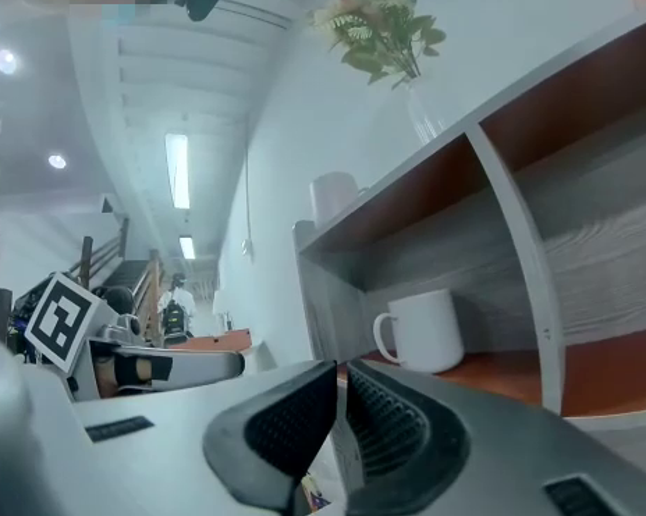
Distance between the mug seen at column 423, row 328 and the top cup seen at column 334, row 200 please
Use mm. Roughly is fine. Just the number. 220
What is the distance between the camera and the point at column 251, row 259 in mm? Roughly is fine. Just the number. 1434
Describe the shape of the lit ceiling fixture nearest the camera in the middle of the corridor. It is a long, narrow rectangle.
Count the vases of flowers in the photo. One vase
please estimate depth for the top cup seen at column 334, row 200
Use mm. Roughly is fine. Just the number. 318
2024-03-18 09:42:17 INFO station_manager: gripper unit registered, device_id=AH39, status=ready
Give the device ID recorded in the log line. AH39
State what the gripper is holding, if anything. Nothing
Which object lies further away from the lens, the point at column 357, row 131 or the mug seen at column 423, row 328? point at column 357, row 131
